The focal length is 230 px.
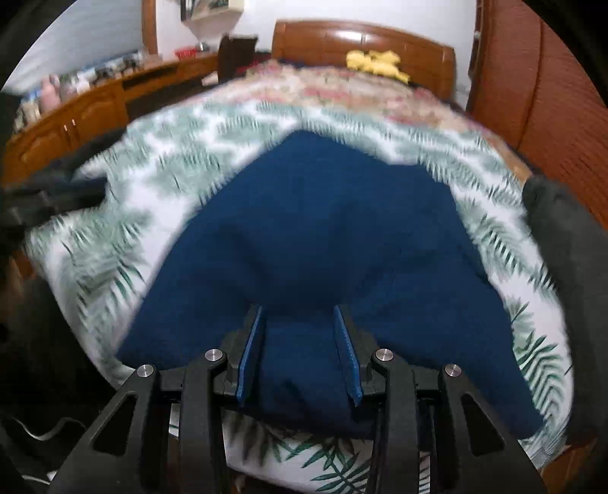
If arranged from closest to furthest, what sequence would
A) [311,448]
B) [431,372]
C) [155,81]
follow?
[431,372]
[311,448]
[155,81]

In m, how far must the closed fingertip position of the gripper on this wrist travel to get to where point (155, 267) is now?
0.14

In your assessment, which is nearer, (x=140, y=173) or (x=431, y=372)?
(x=431, y=372)

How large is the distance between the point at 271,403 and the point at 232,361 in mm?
37

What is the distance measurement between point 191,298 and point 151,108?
169.5cm

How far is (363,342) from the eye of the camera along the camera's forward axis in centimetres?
8.4

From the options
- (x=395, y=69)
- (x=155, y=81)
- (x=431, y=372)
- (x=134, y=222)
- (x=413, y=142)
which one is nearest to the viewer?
(x=431, y=372)

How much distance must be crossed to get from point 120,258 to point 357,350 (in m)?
0.23

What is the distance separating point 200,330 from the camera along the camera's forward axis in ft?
0.37

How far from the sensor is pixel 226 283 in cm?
13.2

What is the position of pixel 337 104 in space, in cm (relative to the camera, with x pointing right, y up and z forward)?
(13.8, 50.5, 67.9)

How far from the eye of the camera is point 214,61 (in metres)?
1.41

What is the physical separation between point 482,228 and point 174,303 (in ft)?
1.15

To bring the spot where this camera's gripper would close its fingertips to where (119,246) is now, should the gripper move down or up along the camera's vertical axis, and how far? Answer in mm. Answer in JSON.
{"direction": "up", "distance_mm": 42}

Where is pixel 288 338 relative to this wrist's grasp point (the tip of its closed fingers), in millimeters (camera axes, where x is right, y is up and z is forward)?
(-6, -8, -15)

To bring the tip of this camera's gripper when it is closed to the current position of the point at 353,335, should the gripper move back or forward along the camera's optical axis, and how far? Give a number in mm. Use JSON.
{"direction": "back", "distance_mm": 40}

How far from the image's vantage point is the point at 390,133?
0.48m

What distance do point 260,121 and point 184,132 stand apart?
188 mm

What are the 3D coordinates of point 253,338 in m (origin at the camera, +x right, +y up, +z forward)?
(-0.018, -0.034, 0.088)

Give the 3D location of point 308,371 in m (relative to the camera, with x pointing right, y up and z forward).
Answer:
(0.005, -0.055, 0.099)

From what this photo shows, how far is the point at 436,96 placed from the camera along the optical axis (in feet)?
4.02

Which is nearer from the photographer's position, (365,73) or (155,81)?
(155,81)

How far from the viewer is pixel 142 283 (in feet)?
0.56

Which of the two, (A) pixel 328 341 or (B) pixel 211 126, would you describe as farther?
(B) pixel 211 126

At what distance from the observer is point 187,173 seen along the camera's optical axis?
31.1 centimetres

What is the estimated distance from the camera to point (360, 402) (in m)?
0.06

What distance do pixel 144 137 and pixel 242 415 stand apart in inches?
24.92
